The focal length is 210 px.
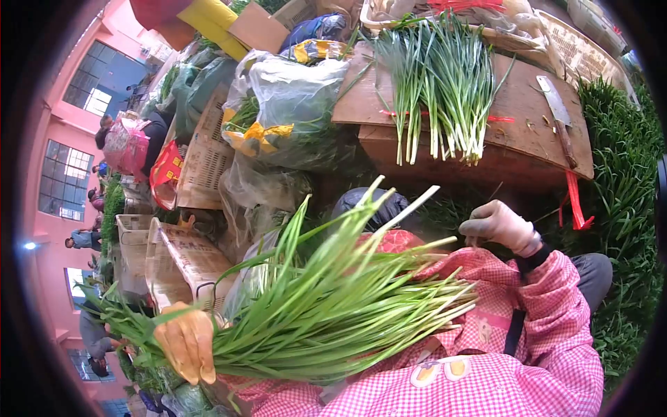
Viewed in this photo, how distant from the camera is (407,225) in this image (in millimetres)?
670

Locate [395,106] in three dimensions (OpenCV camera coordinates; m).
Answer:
(0.115, -0.241, 0.457)

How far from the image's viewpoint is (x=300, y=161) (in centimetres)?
68.5

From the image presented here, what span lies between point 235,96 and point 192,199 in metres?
0.509

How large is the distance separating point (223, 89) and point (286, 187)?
605 mm

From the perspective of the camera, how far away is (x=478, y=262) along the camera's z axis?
40.2 cm

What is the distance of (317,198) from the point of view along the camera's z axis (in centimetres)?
91.6

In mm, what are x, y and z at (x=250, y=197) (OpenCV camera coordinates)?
(-336, -38, 690)

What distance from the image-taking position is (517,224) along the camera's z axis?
23.6cm

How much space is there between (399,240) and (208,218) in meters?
1.122

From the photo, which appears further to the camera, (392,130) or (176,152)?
(176,152)

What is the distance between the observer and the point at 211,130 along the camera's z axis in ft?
2.634

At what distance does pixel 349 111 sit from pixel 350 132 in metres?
0.121

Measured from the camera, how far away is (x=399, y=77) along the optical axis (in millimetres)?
449

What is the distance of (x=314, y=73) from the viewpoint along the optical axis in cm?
43.5

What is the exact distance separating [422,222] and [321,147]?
0.393 metres

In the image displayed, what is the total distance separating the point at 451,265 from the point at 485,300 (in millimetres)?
98

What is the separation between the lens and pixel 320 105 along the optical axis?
54.9cm

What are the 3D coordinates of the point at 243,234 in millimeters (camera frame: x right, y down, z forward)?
(-460, 113, 862)
